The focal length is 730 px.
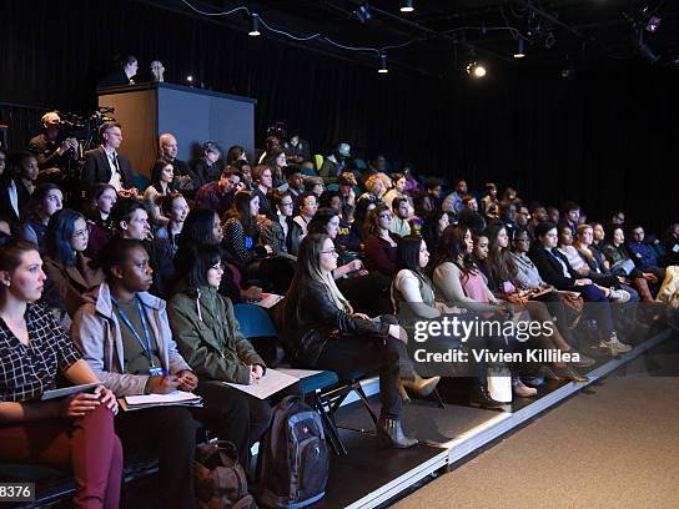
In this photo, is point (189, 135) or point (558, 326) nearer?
point (558, 326)

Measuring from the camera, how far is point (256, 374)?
319cm

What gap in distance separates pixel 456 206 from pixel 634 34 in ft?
10.2

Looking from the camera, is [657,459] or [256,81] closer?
[657,459]

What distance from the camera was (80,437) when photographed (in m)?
2.27

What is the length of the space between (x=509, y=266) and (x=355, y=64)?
23.7 feet

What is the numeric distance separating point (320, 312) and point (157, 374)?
1120 millimetres

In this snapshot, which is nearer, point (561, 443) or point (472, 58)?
point (561, 443)

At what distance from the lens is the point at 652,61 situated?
33.6 feet

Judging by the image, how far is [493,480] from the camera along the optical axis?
3.53m

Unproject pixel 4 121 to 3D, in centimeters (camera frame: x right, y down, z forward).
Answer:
(-329, -131, 717)

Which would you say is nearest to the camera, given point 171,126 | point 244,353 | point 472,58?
point 244,353

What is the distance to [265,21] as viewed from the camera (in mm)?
10410

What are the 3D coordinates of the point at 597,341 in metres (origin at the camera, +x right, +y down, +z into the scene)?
(2.19, 0.74, 6.26)

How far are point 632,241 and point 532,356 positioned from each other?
198 inches

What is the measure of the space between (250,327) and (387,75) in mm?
10048

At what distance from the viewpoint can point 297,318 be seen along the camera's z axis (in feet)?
12.5

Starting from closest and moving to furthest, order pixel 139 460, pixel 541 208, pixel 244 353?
pixel 139 460, pixel 244 353, pixel 541 208

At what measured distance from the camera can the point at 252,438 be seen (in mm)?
2978

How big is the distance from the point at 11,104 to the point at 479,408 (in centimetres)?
546

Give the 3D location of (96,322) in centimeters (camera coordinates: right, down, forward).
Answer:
(-90, 25, 272)

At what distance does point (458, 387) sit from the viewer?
4.92 m

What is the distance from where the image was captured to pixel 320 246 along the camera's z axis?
12.5 feet
